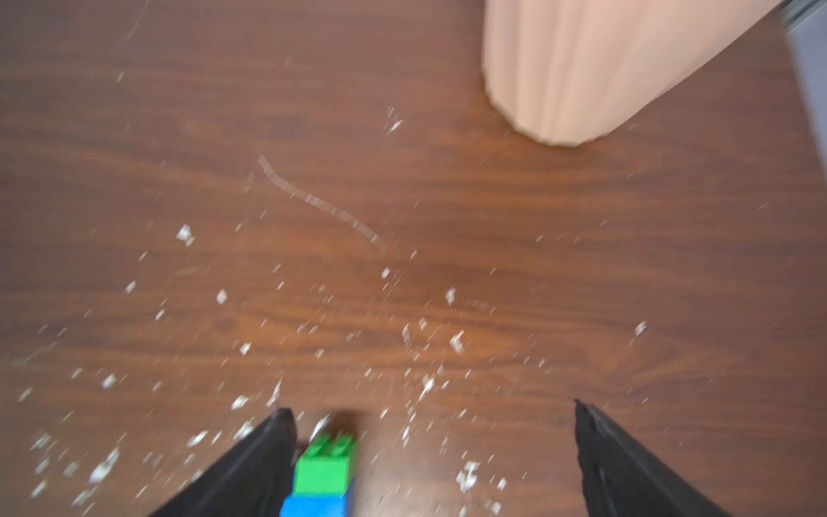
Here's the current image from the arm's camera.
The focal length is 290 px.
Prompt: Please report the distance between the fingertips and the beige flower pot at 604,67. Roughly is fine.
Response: Approx. 22 cm.

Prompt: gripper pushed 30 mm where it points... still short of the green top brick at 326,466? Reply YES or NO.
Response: YES.

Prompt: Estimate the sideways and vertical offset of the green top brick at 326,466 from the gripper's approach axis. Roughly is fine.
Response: Left: 6 cm, down: 10 cm.

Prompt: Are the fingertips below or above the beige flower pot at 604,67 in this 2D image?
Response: Below.

